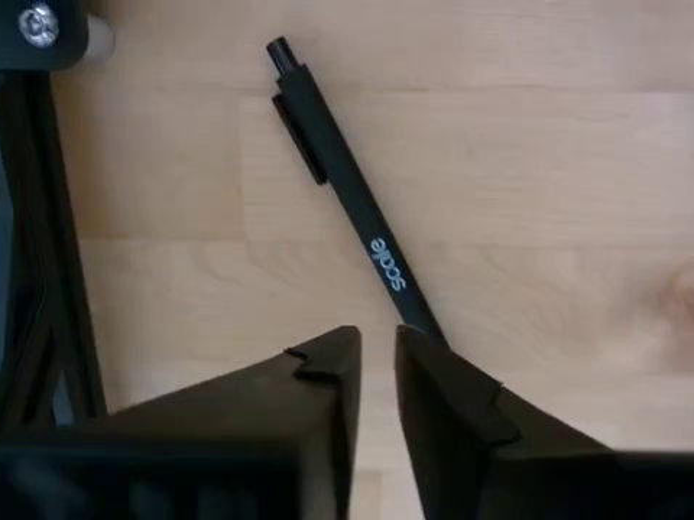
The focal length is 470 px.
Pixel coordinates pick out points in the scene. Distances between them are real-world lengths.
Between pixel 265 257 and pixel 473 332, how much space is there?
0.077 metres

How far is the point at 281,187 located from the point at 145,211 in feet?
0.147

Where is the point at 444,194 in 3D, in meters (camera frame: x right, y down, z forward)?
(0.030, -0.021, 0.149)

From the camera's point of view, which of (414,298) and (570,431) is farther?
(414,298)

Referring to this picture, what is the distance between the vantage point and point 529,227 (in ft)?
0.506

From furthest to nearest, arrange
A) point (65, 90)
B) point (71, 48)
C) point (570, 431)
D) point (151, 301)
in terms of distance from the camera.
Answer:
point (151, 301) → point (65, 90) → point (71, 48) → point (570, 431)

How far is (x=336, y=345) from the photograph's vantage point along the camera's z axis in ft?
0.292

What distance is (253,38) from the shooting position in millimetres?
131

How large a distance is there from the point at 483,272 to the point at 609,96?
63 millimetres

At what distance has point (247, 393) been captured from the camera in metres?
0.063

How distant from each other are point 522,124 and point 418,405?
9.7 cm

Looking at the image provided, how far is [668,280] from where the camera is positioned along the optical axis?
0.535ft

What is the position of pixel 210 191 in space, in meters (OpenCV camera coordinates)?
(-0.043, -0.022, 0.145)

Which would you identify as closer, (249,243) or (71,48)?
(71,48)

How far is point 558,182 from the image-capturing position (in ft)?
0.490

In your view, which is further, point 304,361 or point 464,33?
point 464,33

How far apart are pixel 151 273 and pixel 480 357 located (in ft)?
0.391

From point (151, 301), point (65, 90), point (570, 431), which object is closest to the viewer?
point (570, 431)

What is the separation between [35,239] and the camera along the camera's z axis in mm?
129

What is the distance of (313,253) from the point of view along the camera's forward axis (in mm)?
154

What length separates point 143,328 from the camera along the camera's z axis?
16.1cm

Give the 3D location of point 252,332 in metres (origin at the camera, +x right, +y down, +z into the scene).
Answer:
(-0.034, 0.026, 0.164)
